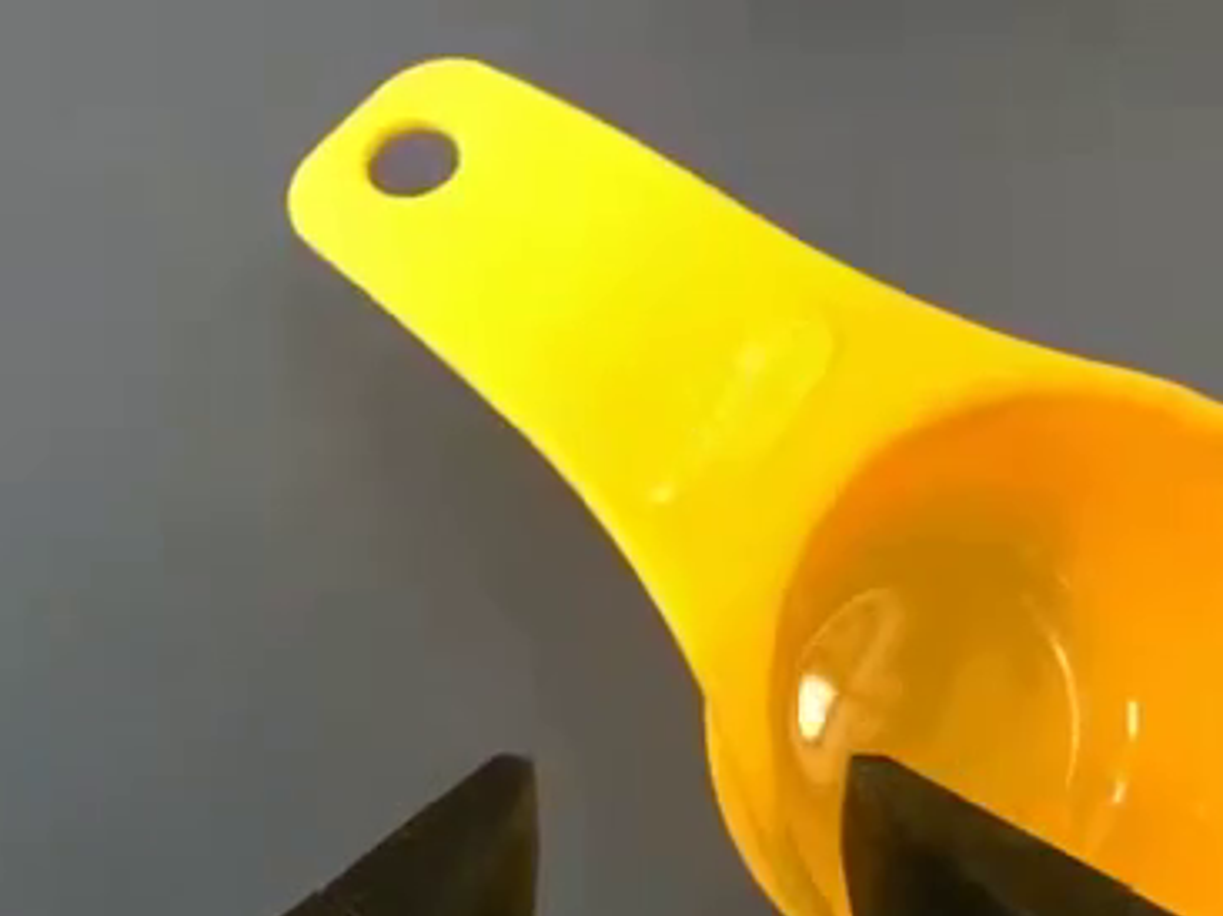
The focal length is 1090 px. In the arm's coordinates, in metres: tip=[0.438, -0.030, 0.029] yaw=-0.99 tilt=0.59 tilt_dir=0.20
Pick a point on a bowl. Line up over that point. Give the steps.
Bowl: at (1087, 670)
Spot straight below the gripper: (694, 800)
Gap right in the image ≈ 0.050 m
Gap up in the image ≈ 0.015 m
Image right, in the arm's axes = (cos(yaw), sin(yaw)) = (cos(-0.99), sin(-0.99)) = (0.549, -0.836)
Image up, in the arm's axes = (-sin(yaw), cos(yaw)) = (0.836, 0.549)
Move = gap right × image right + gap up × image up = 0.050 × (0.549, -0.836) + 0.015 × (0.836, 0.549) = (0.040, -0.034) m
Goal = tip + move = (0.438, -0.030) + (0.040, -0.034) = (0.478, -0.064) m
Distance to move = √(0.040² + (-0.034)²) = 0.052 m
Lined up before the move (within 0.02 m)? 0.052 ≥ 0.02, so no
